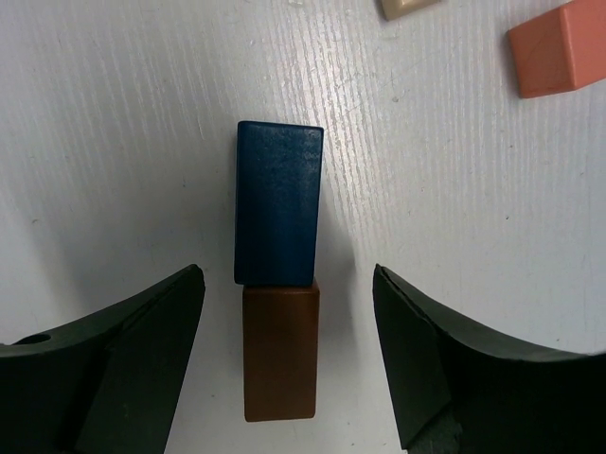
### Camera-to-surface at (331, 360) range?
About 7 inches

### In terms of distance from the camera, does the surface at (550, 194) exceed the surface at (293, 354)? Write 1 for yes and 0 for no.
1

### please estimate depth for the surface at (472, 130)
About 6 inches

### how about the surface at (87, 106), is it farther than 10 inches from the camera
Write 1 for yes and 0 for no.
0

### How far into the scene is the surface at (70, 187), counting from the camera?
About 6 inches

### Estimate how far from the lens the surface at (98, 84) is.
About 6 inches

